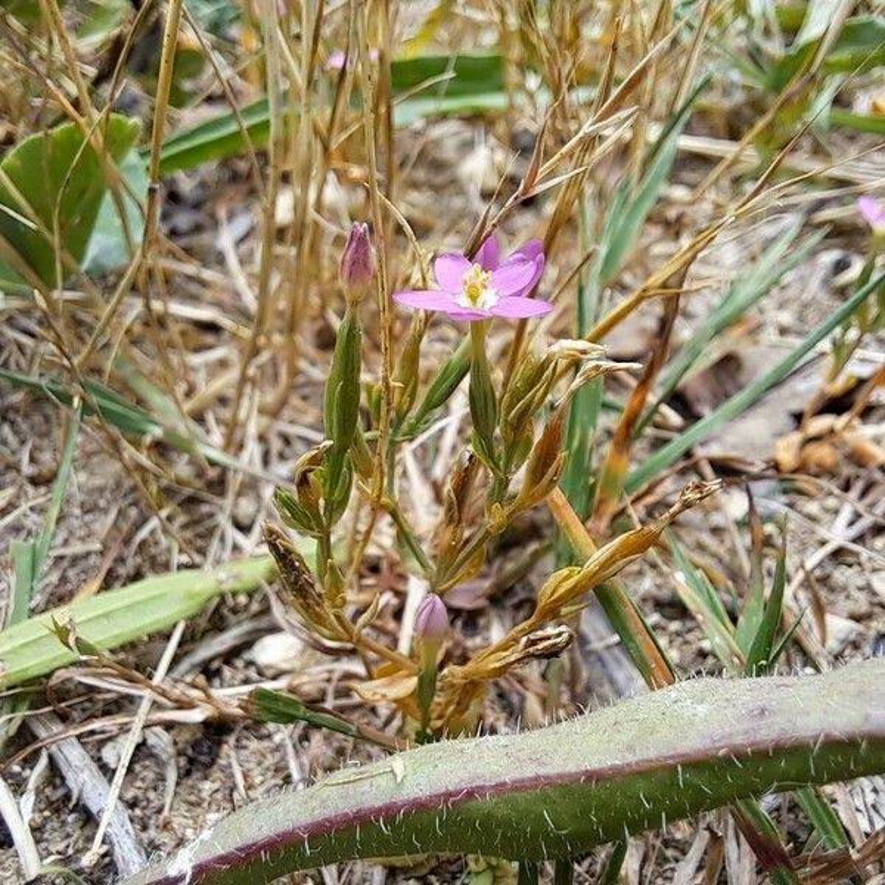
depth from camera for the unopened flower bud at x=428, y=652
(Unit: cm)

Depth: 14.0 cm.

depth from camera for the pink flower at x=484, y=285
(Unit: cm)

Depth: 13.7 cm.

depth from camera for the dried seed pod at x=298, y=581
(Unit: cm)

Depth: 13.6 cm.

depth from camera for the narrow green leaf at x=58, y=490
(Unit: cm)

Depth: 16.4 cm.

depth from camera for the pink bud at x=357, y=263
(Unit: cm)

Depth: 13.3 cm.

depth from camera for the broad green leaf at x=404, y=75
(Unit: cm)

Depth: 19.8 cm.

